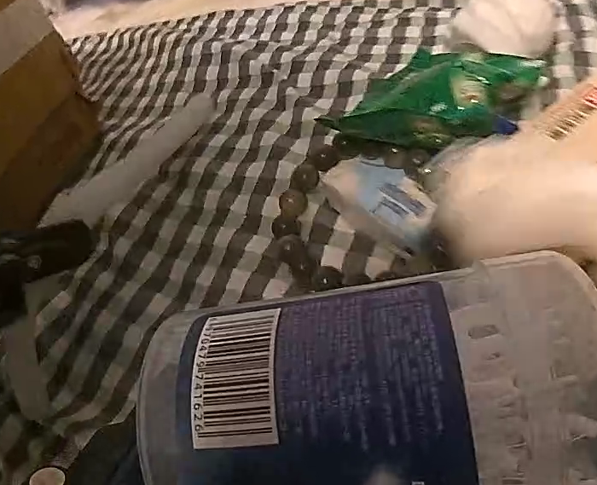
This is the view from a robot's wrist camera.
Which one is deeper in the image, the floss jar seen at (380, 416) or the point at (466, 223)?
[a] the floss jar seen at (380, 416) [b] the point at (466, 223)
[b]
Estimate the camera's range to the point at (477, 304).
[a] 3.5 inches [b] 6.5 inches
[a]
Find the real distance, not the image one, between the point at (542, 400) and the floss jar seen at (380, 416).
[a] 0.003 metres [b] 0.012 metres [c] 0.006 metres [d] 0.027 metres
[d]
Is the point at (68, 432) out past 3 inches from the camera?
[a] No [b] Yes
[b]
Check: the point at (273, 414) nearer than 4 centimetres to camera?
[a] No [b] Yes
[a]
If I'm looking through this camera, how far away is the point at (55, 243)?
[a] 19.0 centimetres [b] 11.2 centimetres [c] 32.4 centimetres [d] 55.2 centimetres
[a]
